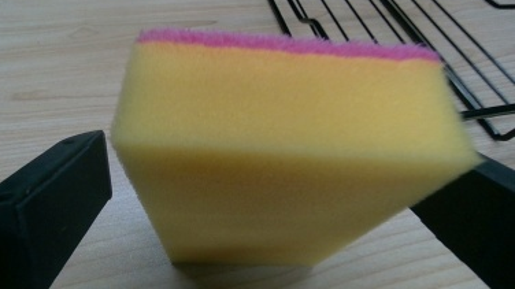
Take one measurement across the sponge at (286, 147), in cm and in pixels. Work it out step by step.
True size ≈ 6.2 cm
Edges: (114, 145), (474, 151)
Size in the image = √((474 − 114)² + (151 − 145)²) = 360 px
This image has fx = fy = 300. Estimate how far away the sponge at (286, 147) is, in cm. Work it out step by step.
Depth = focal length × true size / size in the image = 300 × 6.2 / 360 = 5.2 cm
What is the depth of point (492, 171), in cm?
6.6
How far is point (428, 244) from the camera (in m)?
0.152
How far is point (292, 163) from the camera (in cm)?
5.1
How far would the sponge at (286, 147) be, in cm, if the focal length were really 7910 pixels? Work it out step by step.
Depth = focal length × true size / size in the image = 7910 × 6.2 / 360 = 136.2 cm
